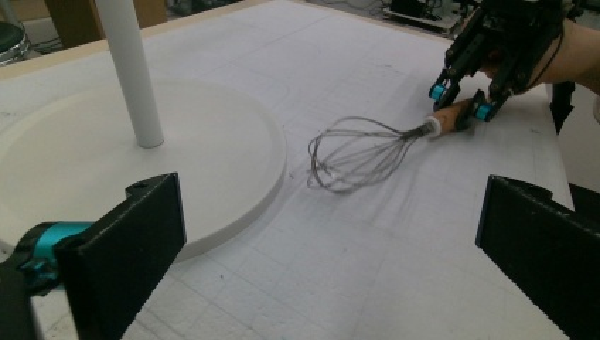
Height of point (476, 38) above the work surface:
81 mm
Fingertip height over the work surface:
82 mm
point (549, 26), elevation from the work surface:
106 mm
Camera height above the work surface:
161 mm
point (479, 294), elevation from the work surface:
0 mm
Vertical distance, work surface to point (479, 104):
36 mm
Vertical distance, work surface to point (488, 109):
36 mm
